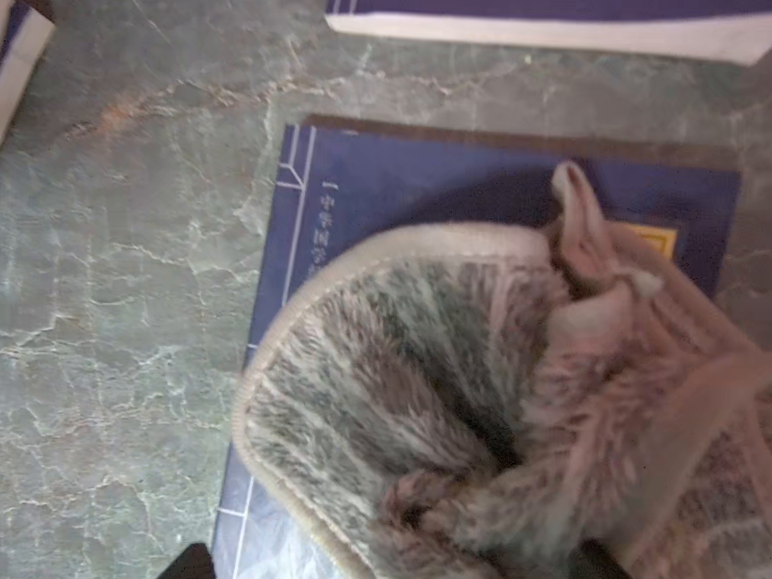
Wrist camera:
to reach the grey microfibre cloth at column 502, row 394 the gripper should move how much each direction in its frame
(Unit: millimetres) A rough figure will do.
=> 28 mm right, 17 mm up, 35 mm forward
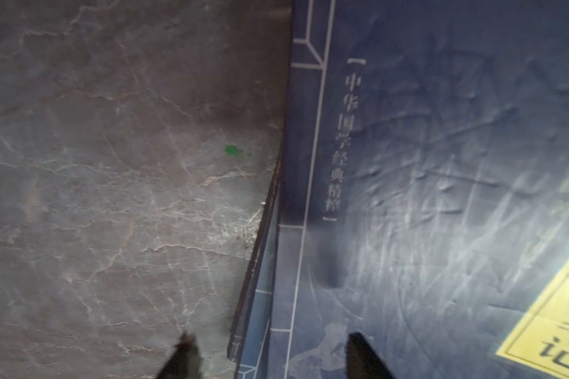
to reach the dark blue book at column 477, row 234 the gripper should move how much each direction in its frame
(Unit: millimetres) A rough figure will do.
=> 63 mm right, 37 mm up, 9 mm forward
